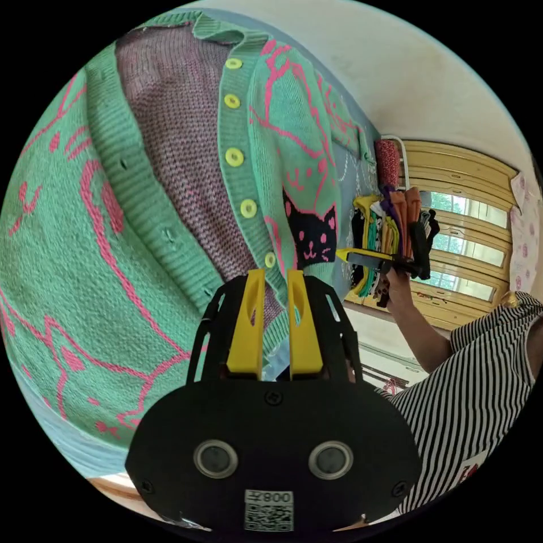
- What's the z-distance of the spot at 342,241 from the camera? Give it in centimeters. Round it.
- 45 centimeters
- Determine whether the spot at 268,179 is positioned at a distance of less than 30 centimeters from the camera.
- yes
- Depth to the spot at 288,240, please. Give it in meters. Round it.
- 0.23 meters
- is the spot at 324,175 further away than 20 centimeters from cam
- yes
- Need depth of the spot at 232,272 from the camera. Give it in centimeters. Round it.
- 18 centimeters
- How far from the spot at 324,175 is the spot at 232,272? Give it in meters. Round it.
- 0.26 meters
